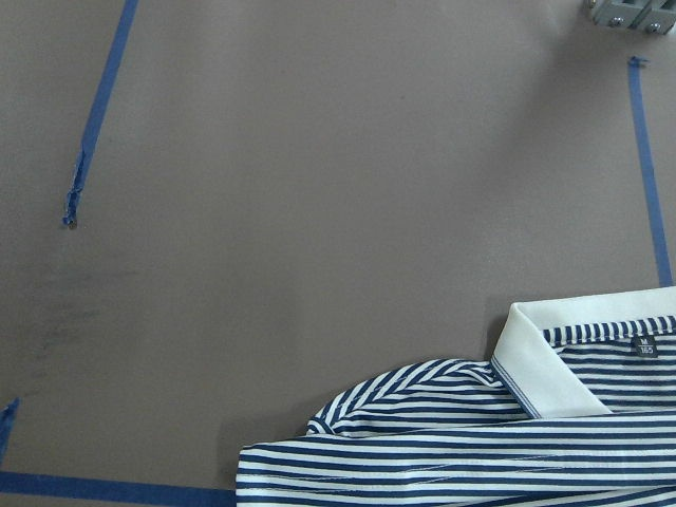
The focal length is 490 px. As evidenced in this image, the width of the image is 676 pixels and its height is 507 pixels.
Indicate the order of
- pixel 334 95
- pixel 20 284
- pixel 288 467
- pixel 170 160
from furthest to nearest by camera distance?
pixel 334 95 > pixel 170 160 > pixel 20 284 > pixel 288 467

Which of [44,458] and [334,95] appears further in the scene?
[334,95]

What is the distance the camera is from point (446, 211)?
1.097 ft

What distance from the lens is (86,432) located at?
0.267 metres

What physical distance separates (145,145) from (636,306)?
1.121ft

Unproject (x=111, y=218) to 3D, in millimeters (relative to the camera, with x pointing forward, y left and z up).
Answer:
(310, 143, 24)

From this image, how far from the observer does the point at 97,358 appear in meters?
0.280

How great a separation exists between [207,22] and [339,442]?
0.313 metres

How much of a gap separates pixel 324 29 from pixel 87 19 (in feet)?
0.578

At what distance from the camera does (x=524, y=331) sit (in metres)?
0.295

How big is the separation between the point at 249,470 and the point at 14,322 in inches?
6.33

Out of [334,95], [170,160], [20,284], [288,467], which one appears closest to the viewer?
[288,467]

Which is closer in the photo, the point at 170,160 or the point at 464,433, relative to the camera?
the point at 464,433

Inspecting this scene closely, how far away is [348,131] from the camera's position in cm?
35.0

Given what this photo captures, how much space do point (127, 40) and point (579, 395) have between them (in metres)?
0.388

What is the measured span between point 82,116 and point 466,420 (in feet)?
1.037

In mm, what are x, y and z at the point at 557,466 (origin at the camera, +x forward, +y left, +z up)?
(268, -120, -115)

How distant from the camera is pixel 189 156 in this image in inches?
13.01

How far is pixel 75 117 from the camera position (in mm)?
332

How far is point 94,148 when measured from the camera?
0.326 m

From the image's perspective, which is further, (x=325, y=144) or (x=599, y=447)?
(x=325, y=144)

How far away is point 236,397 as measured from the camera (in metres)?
0.281

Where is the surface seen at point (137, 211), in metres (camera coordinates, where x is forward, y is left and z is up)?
(0.313, 0.128, 0.028)
